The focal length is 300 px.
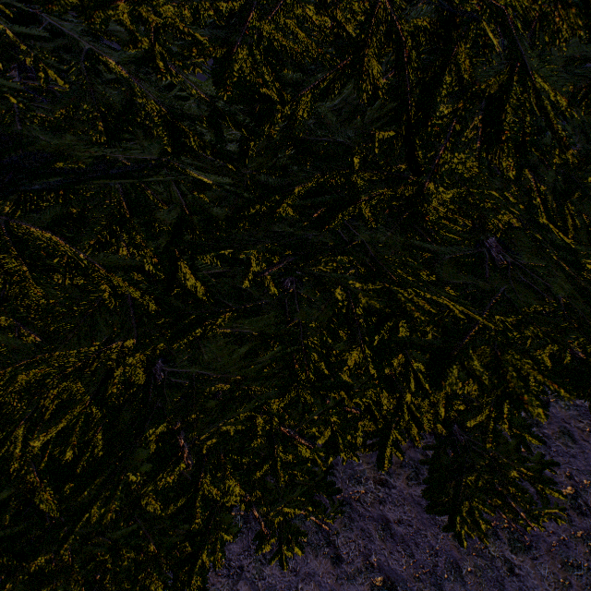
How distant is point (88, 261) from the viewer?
121 centimetres

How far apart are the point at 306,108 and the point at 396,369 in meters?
2.46

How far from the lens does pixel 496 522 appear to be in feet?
11.1

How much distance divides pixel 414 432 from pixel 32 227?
3730 millimetres

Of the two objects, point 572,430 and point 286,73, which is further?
point 572,430

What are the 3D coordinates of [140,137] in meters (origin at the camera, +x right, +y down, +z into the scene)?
(-0.87, -0.89, 1.66)

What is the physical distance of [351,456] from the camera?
3.12m

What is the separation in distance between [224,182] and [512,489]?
319cm

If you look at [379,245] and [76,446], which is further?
[76,446]

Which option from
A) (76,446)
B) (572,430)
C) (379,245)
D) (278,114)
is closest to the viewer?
(379,245)

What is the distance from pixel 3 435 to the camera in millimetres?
1334

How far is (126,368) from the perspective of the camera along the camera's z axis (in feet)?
4.69

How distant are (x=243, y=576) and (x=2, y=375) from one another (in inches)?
125

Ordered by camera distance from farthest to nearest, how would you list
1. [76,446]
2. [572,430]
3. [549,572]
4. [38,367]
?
1. [572,430]
2. [549,572]
3. [38,367]
4. [76,446]

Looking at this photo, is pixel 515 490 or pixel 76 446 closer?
pixel 76 446

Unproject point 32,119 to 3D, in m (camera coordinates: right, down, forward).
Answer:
(-1.18, -0.79, 1.33)

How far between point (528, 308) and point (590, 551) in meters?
4.27

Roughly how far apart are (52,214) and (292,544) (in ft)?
11.2

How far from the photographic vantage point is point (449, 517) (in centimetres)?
241

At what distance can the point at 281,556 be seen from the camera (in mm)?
2854

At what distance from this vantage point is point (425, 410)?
10.1 ft

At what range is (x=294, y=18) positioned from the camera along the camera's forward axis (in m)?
1.25

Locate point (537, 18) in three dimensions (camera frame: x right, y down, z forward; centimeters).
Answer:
(90, -103, 110)
